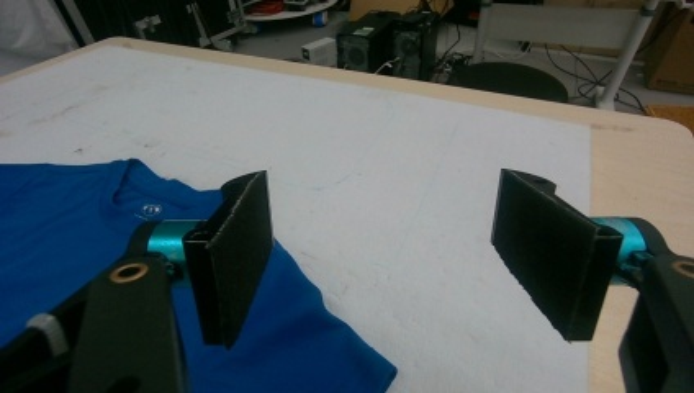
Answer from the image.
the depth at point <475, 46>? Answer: About 1.632 m.
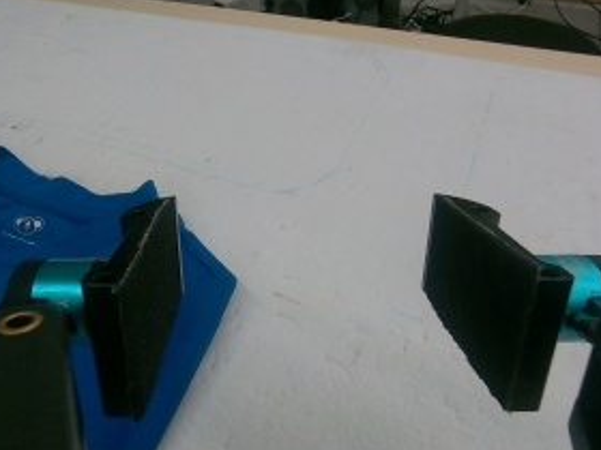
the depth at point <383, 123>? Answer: About 0.311 m.
